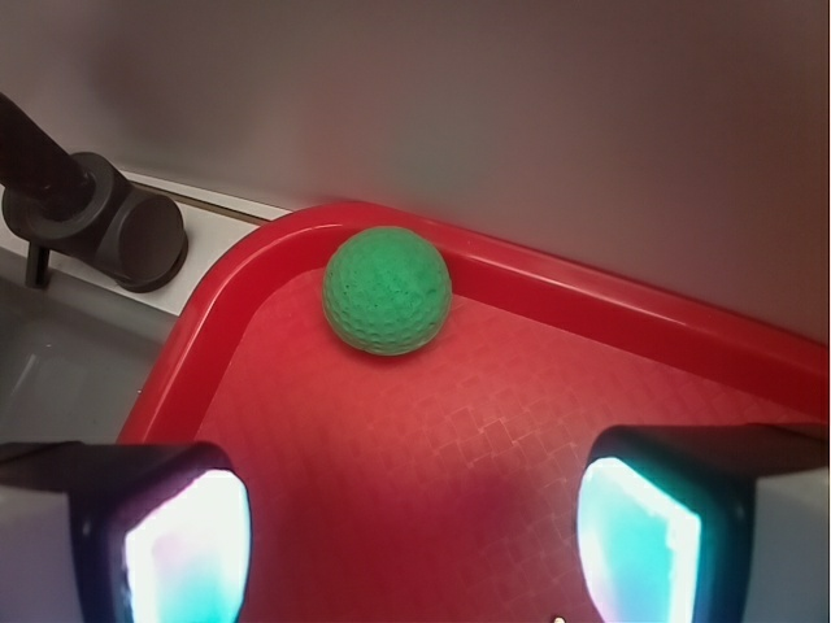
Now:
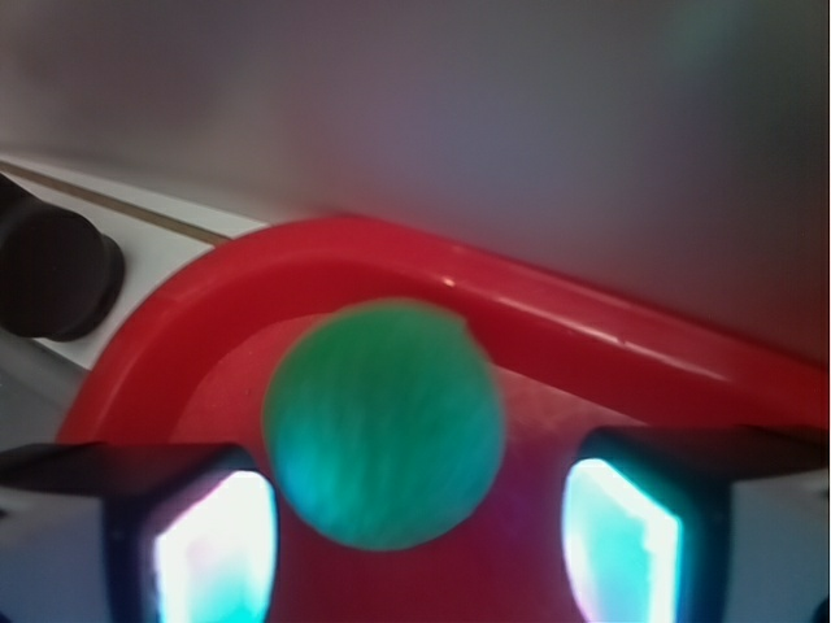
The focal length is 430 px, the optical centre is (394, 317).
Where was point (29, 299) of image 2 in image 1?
[142, 257]
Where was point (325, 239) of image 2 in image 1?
[334, 214]
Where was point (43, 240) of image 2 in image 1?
[154, 219]
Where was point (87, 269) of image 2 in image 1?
[175, 240]
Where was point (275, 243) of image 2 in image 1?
[304, 217]
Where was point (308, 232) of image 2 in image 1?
[323, 210]
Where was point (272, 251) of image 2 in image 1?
[302, 222]
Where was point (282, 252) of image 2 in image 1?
[308, 222]
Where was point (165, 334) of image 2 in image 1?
[238, 274]
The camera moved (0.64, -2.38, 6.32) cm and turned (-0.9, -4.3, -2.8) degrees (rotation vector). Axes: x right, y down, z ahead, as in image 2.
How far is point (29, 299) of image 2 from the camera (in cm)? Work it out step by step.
Same point in image 1: (142, 257)
Lens distortion: too large to triangulate
Estimated depth ≈ 9.2 cm
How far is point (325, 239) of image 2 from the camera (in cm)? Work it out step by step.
Same point in image 1: (334, 214)
Lens distortion: small
Corrected for the turn = (334, 214) rotated by (0.9, 4.3, 2.8) degrees = (372, 206)
Shift in x = 372 - 325 = 47 px
Pixels from centre = 372 - 394 = -22 px
Depth = (focal length * move right - pixels from centre * move ahead) / shift = (430 * 0.64 - (-22) * 6.32) / 47 = (275.2 - (-139.04)) / 47 = 414.24 / 47 = 8.8 cm
